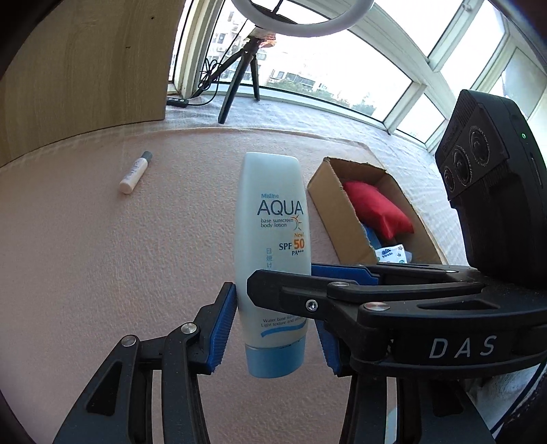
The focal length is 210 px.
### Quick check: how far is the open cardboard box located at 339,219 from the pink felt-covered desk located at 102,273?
11.4 in

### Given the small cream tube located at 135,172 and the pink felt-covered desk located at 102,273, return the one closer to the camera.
the pink felt-covered desk

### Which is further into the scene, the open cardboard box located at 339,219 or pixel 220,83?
pixel 220,83

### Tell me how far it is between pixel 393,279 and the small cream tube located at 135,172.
11.3 in

